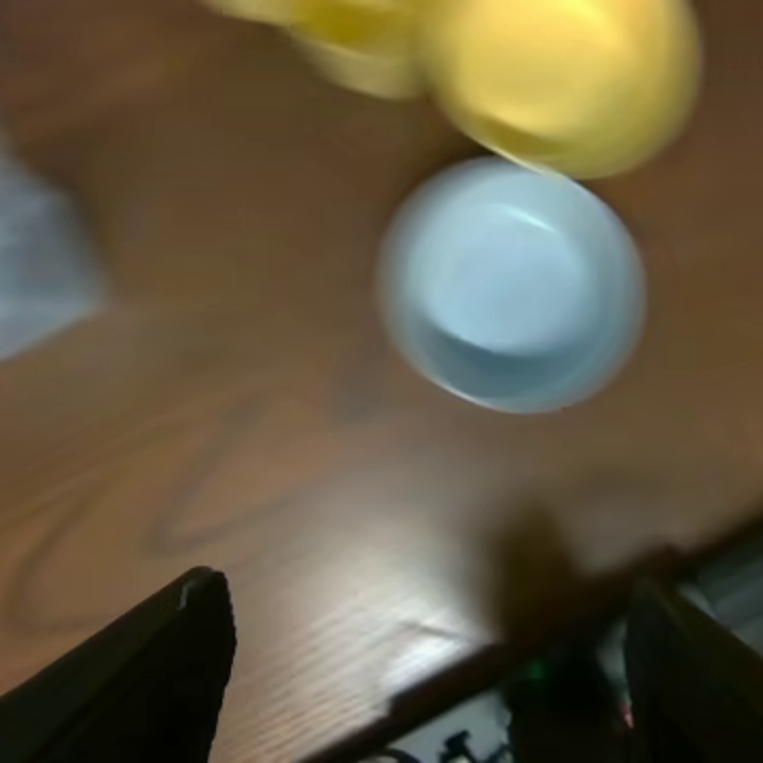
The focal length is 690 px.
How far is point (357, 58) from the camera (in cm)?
37.4
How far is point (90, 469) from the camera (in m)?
0.392
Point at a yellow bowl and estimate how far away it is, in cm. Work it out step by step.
Pixel: (564, 75)
Opposite edges: (435, 89), (696, 89)
Apparent size = 696 - 435 = 261 px
Real size ≈ 14.2 cm
Depth = focal length · real size / apparent size = 690 · 14.2 / 261 = 37.5 cm
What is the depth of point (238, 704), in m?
0.397
